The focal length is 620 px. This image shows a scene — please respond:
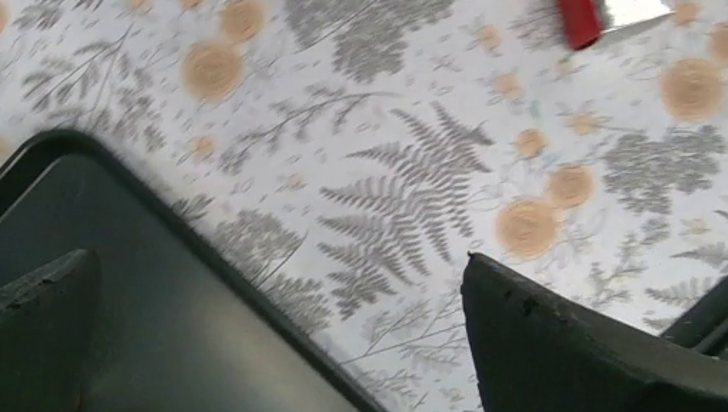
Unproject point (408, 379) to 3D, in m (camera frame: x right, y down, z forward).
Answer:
(0.028, 0.117, 0.424)

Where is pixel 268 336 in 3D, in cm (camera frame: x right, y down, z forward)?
(-6.5, 8.8, 41.2)

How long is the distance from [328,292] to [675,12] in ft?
0.998

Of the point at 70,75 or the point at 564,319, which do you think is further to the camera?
the point at 70,75

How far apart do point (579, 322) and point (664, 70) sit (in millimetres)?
394

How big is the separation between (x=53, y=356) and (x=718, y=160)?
45.1cm

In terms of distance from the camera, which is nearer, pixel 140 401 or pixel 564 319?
pixel 564 319

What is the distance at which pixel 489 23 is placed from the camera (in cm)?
42.7

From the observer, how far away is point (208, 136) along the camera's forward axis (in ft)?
1.334

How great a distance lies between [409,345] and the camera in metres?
0.424

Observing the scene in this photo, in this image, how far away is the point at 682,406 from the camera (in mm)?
71

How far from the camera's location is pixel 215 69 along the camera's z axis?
16.01 inches

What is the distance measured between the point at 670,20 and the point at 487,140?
0.493ft

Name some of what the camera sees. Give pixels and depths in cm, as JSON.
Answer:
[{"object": "tray", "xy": [248, 365], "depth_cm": 41.1}]

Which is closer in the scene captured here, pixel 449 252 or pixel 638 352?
pixel 638 352

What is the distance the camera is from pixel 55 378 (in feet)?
0.376

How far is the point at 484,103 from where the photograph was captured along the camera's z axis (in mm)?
428

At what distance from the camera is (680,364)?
8.7 cm
